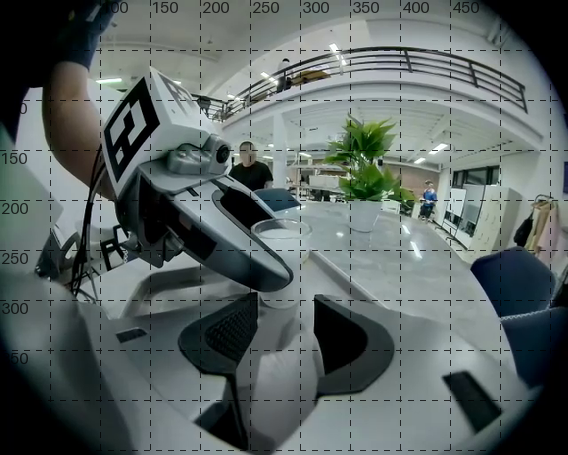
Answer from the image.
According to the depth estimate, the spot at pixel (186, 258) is 223 millimetres from the camera.
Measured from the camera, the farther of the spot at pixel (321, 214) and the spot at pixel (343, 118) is the spot at pixel (343, 118).
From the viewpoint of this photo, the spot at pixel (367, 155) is 270 millimetres away.
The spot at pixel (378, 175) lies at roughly 308 millimetres from the camera.
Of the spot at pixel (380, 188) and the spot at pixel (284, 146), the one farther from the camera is the spot at pixel (284, 146).
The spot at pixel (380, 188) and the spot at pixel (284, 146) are 2969 millimetres apart.
